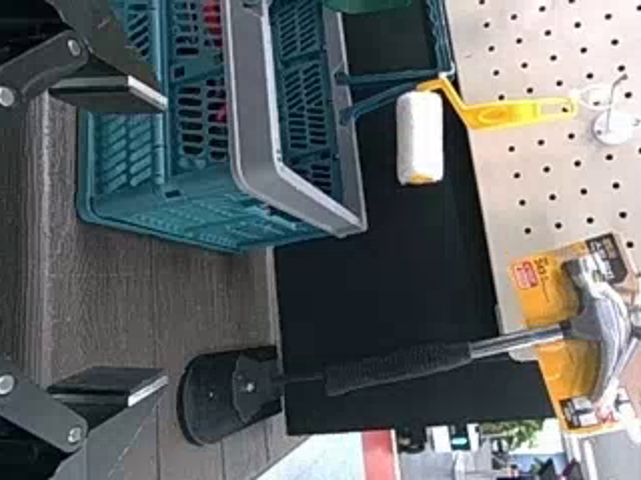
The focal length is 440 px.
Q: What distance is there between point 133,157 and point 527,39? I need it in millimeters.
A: 407 millimeters.
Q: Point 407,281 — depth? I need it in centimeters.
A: 47.6 centimeters.
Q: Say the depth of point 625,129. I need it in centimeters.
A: 39.4 centimeters.
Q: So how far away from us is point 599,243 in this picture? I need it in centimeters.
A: 32.2 centimeters.
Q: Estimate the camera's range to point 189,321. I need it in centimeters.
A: 39.3 centimeters.
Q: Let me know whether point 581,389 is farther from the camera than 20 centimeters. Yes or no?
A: Yes.
